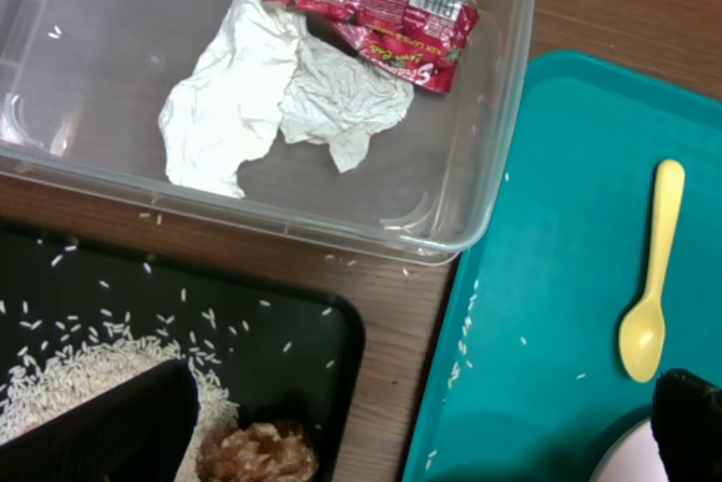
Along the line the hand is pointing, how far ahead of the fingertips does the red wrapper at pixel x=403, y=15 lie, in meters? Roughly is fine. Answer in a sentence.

In the pointing direction, the distance still to close between the jaws and the red wrapper at pixel x=403, y=15 is 0.27 meters.

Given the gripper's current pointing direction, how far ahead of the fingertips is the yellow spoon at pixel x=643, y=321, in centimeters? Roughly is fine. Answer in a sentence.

The yellow spoon at pixel x=643, y=321 lies ahead of the gripper tips, along the gripper axis, by 19 centimeters.

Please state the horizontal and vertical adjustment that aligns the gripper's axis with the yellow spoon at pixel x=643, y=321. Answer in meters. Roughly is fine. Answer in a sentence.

The sideways and vertical offset from the gripper's axis to the yellow spoon at pixel x=643, y=321 is 0.15 meters to the right and 0.14 meters down.

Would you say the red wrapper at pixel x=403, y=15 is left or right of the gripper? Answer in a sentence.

In this image, the red wrapper at pixel x=403, y=15 sits on the gripper's left.

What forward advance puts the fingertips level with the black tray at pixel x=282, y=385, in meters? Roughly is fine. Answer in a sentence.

The approach depth from the fingertips to the black tray at pixel x=282, y=385 is about 0.15 meters.

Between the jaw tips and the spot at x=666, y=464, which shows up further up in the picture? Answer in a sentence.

The jaw tips are further up in the picture.

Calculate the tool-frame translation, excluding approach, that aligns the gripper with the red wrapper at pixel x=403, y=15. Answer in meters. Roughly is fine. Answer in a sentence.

The sideways and vertical offset from the gripper's axis to the red wrapper at pixel x=403, y=15 is 0.01 meters to the left and 0.05 meters up.

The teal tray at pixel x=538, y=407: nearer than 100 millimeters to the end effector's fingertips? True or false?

false

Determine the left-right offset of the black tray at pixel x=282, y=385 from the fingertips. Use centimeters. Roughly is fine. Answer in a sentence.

Lining my fingers up with the black tray at pixel x=282, y=385 takes a sideways move of 9 centimeters to the left.

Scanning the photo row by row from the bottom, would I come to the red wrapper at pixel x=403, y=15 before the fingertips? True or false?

False.

